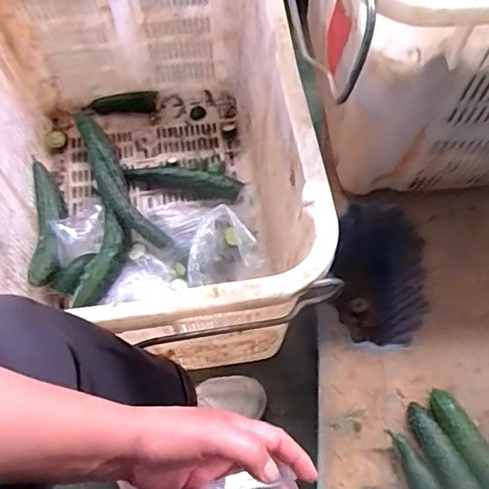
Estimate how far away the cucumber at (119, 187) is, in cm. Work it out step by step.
Edges: (77, 112), (165, 252)
Physical size ≈ 29.0 cm
Size in the image = √((165 − 77)² + (252 − 112)²) = 165 px
Focal length ≈ 530 px
Distance from the camera = focal length × physical size ÷ size in the image = 530 × 29.0 ÷ 165 = 93.2 cm
